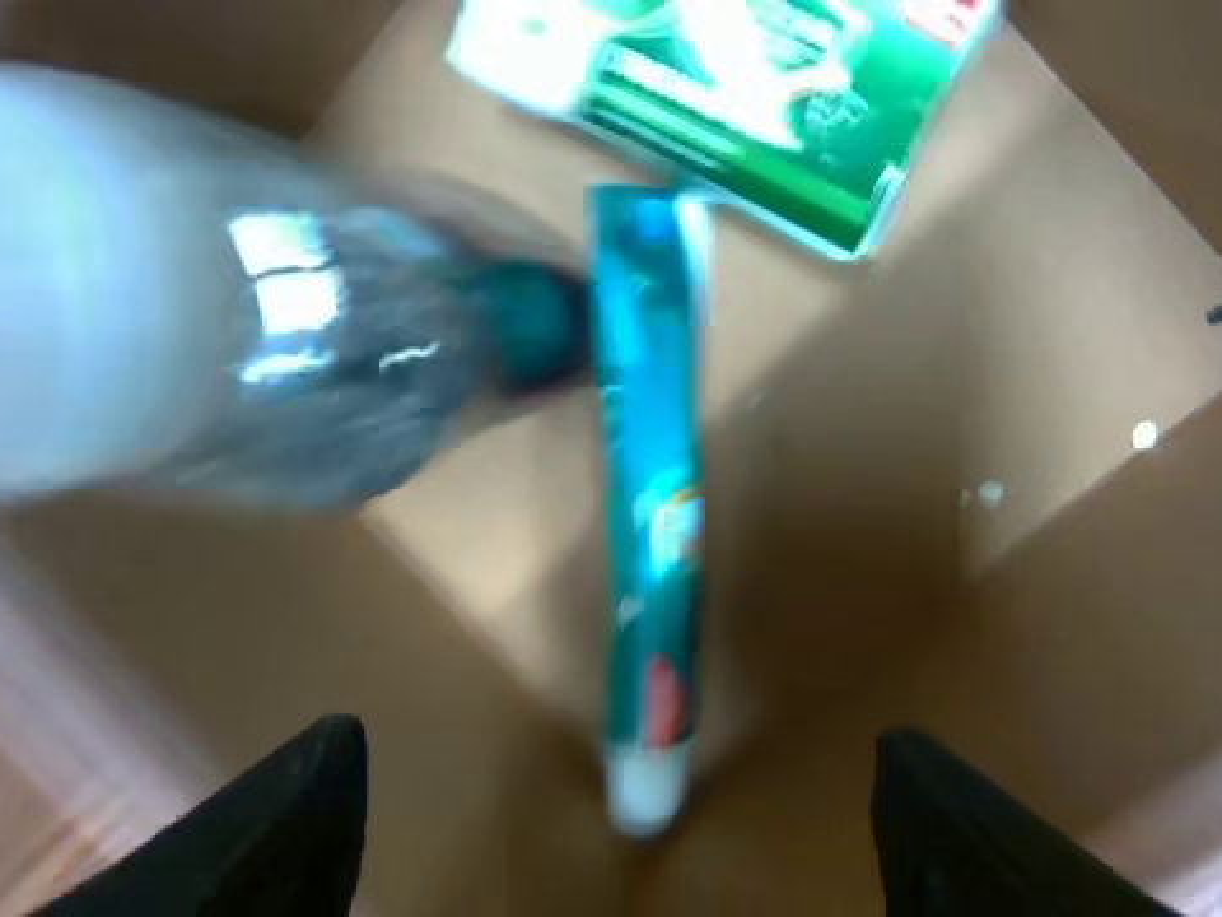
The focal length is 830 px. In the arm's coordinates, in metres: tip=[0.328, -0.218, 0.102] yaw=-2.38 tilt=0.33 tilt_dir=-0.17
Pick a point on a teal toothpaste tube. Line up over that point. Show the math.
Teal toothpaste tube: pixel (650, 485)
Spot straight below the gripper: (702, 545)
Offset right in the image ~ -0.011 m
Offset up in the image ~ 0.015 m
Image right, in the arm's axes = (cos(yaw), sin(yaw)) = (cos(-2.38), sin(-2.38)) = (-0.724, -0.690)
Image up, in the arm's axes = (-sin(yaw), cos(yaw)) = (0.690, -0.724)
Move = offset right * image right + offset up * image up = -0.011 * (-0.724, -0.690) + 0.015 * (0.690, -0.724) = (0.018, -0.003) m
Target = tip + move = (0.328, -0.218) + (0.018, -0.003) = (0.346, -0.221) m
Length of the move = sqrt(0.018**2 + (-0.003)**2) = 0.018 m
Lined up before moving (within 0.02 m)? 0.018 < 0.02, so yes
